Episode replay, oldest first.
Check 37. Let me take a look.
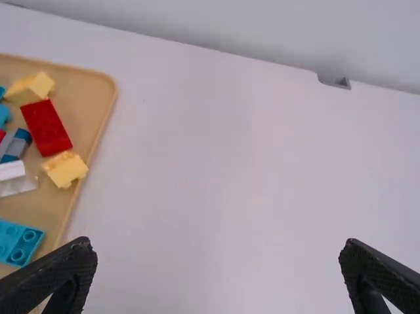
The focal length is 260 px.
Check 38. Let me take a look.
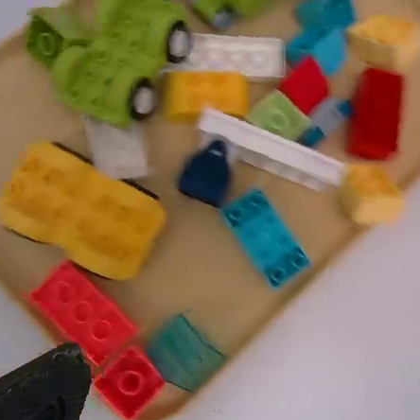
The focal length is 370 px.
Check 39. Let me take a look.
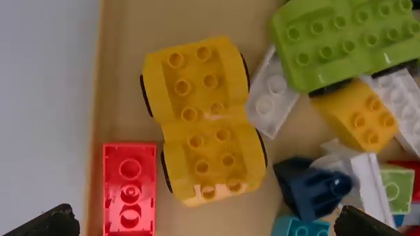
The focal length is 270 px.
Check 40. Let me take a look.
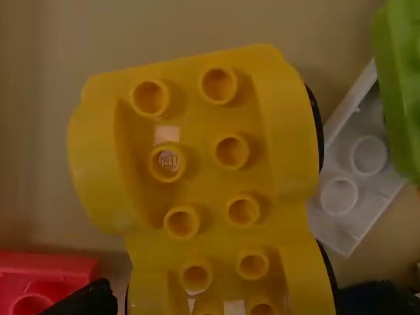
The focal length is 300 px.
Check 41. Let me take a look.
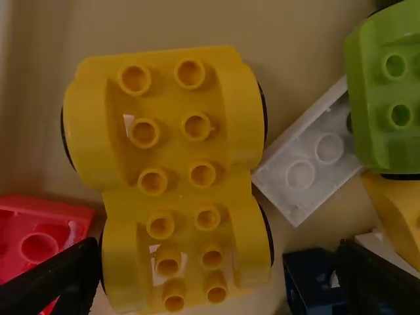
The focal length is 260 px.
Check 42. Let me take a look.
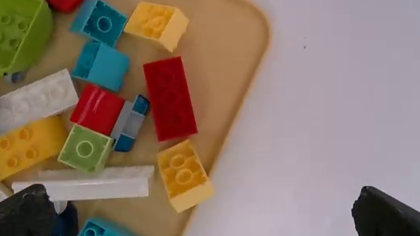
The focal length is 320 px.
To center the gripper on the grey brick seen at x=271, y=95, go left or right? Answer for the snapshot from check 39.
right
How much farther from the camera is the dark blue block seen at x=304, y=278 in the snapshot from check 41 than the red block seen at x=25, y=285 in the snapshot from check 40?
2.2 cm
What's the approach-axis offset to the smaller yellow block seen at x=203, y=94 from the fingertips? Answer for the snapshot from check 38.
20.0 cm
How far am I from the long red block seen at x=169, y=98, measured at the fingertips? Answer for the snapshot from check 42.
16.5 cm
